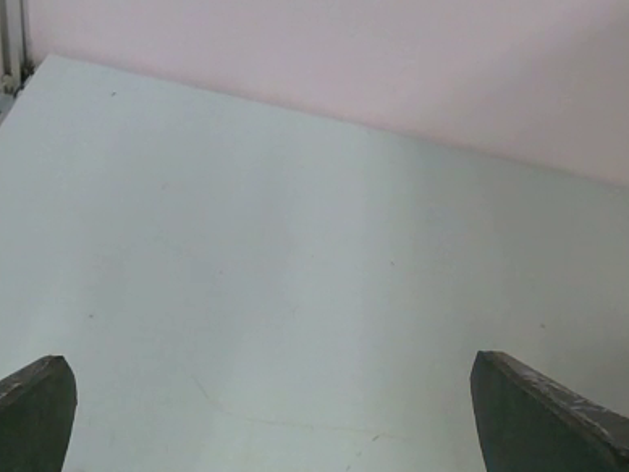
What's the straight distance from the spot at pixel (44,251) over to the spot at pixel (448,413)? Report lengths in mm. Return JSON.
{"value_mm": 347}

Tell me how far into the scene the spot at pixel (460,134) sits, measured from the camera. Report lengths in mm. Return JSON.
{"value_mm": 803}

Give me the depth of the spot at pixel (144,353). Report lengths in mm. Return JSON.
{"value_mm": 508}

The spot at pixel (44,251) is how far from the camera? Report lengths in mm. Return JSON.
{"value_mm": 555}

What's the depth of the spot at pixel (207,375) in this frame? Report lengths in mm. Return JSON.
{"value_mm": 507}

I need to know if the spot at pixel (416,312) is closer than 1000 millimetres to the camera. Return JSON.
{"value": true}

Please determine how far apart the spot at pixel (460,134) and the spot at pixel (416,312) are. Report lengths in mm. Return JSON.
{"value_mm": 277}

